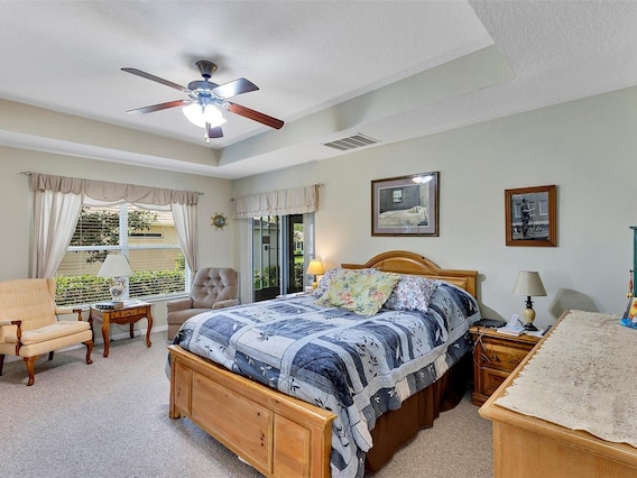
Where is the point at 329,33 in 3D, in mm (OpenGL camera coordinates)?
(71, 1349, -2229)

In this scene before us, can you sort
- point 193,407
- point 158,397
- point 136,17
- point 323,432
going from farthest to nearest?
point 158,397 → point 193,407 → point 136,17 → point 323,432

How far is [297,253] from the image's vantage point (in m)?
5.32

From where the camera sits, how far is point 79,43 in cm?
239

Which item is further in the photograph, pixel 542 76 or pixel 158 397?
pixel 158 397

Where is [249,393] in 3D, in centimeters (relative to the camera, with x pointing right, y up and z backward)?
(-41, -91, -203)

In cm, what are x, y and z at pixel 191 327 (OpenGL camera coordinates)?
(-100, -69, -270)

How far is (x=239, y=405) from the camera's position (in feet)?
6.90

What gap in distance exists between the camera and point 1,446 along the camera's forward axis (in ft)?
7.78

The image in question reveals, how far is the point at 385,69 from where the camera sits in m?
2.69

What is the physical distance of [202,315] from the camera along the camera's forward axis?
2.74m

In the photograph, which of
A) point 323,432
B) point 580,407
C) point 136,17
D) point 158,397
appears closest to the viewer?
point 580,407

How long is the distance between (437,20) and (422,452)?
274 centimetres

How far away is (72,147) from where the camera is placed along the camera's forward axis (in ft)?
13.4

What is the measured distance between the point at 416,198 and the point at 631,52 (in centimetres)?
199

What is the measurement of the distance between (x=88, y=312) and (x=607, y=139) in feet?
19.6

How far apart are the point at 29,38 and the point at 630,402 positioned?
12.0 feet

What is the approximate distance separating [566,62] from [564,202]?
1.13m

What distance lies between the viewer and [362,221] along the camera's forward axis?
421cm

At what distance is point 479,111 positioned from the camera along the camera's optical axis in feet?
9.58

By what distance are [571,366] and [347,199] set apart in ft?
10.8

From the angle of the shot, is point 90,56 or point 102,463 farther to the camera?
point 90,56

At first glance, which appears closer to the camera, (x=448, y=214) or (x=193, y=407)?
(x=193, y=407)
